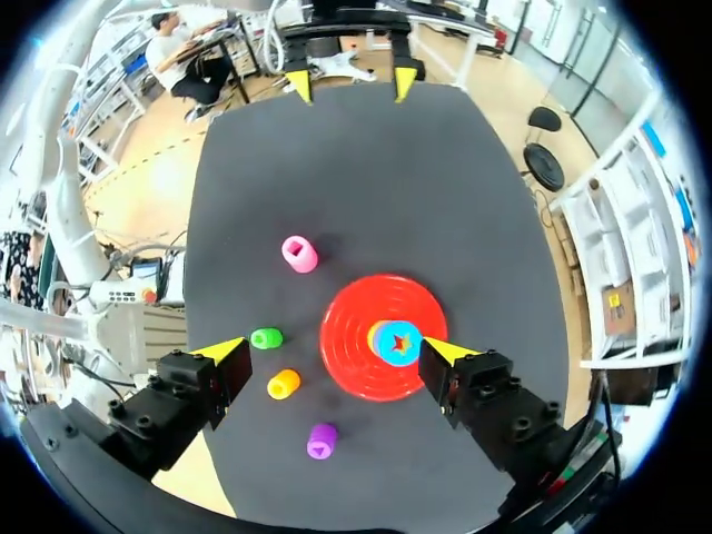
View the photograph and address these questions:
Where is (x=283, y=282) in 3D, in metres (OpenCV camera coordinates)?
(-0.087, 0.032, 0.336)

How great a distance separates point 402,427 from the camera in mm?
264

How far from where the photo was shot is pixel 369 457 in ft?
0.827

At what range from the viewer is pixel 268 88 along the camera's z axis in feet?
5.295

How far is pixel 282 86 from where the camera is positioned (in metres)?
1.597

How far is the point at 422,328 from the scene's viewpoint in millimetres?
282

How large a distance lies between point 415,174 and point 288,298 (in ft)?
0.959

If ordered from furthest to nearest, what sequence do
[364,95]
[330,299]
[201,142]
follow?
[201,142] > [364,95] > [330,299]

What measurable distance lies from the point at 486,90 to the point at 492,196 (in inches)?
84.32

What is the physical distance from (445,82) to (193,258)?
7.341 feet

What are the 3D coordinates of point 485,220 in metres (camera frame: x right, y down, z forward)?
(0.243, -0.066, 0.343)

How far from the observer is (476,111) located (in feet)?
1.410

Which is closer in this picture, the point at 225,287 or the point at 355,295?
the point at 355,295

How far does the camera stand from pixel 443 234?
0.341 m

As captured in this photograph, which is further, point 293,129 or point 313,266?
point 293,129

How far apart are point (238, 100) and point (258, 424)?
2.240 meters

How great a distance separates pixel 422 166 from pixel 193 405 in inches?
17.10

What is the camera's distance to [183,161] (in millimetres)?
1428

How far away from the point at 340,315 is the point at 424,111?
0.462 meters

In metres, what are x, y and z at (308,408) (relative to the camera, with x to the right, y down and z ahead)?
(-0.048, 0.210, 0.281)

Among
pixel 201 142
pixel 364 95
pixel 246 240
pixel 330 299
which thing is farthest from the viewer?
pixel 201 142

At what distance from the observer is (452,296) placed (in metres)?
0.314

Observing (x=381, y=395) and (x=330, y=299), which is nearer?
(x=381, y=395)
